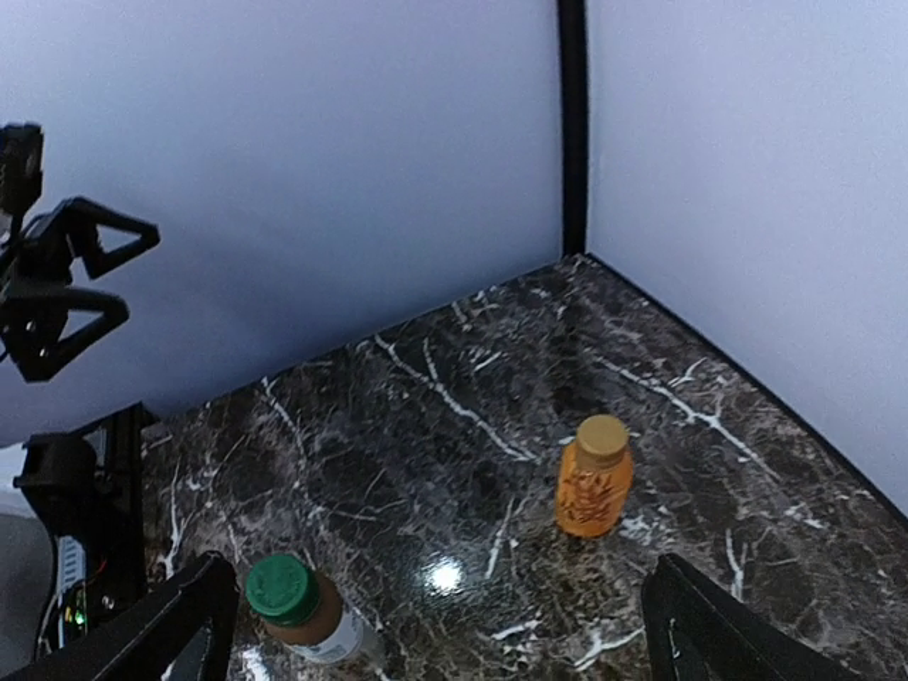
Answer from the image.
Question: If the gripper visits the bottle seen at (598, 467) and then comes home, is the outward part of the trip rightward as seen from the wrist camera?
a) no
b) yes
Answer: b) yes

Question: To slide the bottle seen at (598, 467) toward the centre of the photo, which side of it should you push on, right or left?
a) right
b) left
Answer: a) right

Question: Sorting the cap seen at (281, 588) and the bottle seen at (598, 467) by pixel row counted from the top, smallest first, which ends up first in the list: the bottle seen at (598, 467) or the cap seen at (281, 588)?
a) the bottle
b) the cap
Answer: a) the bottle

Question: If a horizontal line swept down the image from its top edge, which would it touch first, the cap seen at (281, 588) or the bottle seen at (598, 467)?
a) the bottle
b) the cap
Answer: a) the bottle

